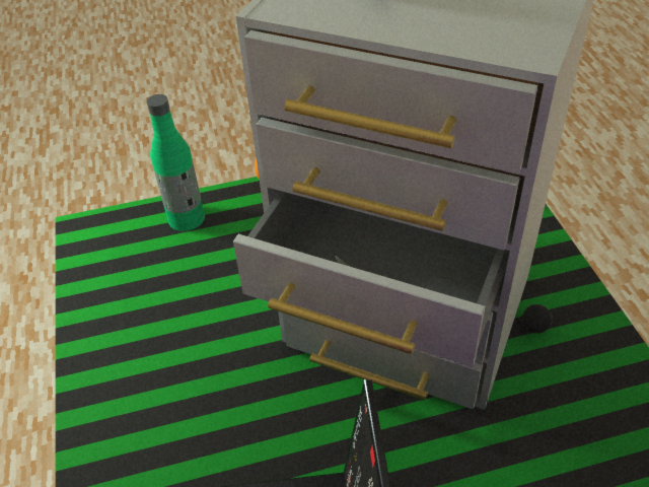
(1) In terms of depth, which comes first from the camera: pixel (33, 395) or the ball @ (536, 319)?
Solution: the ball @ (536, 319)
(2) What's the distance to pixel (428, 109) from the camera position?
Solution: 61.9 cm
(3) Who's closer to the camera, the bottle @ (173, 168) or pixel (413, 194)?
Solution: pixel (413, 194)
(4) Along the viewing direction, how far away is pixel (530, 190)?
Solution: 64.8 cm
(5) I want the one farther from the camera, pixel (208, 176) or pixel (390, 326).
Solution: pixel (208, 176)
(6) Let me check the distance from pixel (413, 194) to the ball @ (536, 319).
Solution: 36.7 cm
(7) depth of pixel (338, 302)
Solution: 73.6 cm
